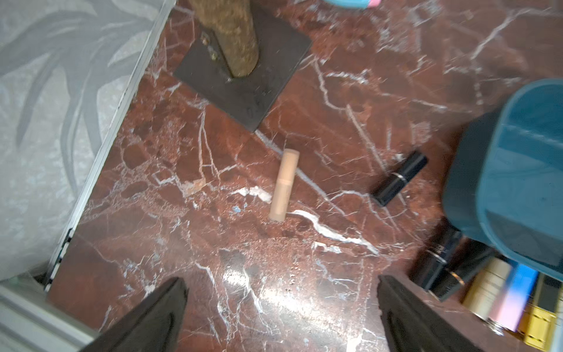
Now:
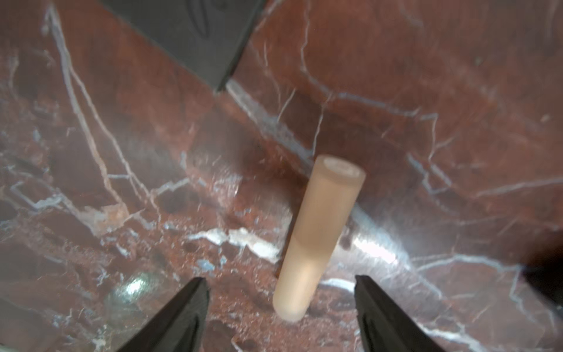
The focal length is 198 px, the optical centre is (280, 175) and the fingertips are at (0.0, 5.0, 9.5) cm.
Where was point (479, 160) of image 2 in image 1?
[337, 151]
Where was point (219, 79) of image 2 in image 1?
[253, 129]
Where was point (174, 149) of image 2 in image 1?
[233, 153]
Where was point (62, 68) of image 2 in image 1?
[200, 127]
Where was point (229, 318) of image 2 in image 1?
[244, 247]
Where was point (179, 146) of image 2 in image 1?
[235, 152]
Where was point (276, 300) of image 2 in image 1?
[270, 212]
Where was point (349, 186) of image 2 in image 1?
[294, 154]
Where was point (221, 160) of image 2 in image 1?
[250, 156]
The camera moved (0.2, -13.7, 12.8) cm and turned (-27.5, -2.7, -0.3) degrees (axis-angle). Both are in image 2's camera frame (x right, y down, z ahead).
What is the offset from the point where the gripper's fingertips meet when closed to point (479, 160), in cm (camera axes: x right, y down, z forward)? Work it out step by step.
Match in image 1: (337, 151)
Lens distortion: small
Corrected for the turn = (337, 151) rotated by (27.5, 2.7, 0.3) degrees = (361, 38)
Parallax in y = 38 - 160 = -122 px
Pixels from centre = 38 - 175 = -137 px
Depth = (focal length * move down - pixels from centre * move ahead) / parallax = (198 * (-13.7) - (-137) * 12.8) / (-122) = (-2712.6 - (-1753.6)) / (-122) = -959 / (-122) = 7.9 cm
Right of the camera = (x - centre x) * depth / focal length = (479 - 280) * 7.9 / 198 = 7.9 cm
Down from the camera = (y - centre y) * depth / focal length = (160 - 175) * 7.9 / 198 = -0.6 cm
Offset = (right, down, depth) - fingertips = (7.9, -0.6, 7.9) - (0.0, 5.0, 9.5) = (7.9, -5.6, -1.6) cm
Between the fingers? no
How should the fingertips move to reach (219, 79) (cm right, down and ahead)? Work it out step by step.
Match in image 1: (253, 129)
Lens distortion: small, but non-square pixels can throw off triangulation
Depth ~ 8.2 cm
Right of the camera ~ -2.5 cm
Down from the camera ~ -3.7 cm
Offset = (right, down, depth) - fingertips = (-2.5, -3.7, 8.2) - (0.0, 5.0, 9.5) = (-2.5, -8.7, -1.3) cm
Between the fingers? no
